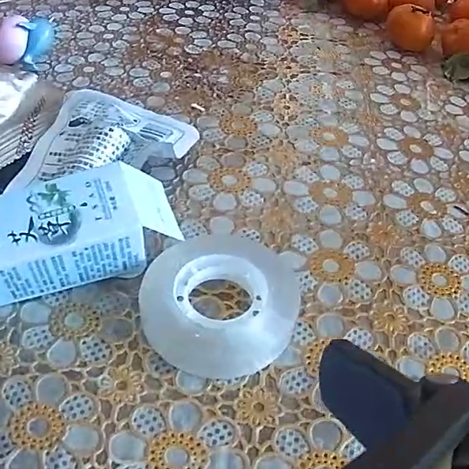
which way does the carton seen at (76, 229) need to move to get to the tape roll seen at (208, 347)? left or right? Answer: Right.
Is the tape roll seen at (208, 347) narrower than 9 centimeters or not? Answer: Yes.
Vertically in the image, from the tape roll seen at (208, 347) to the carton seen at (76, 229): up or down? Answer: Up.
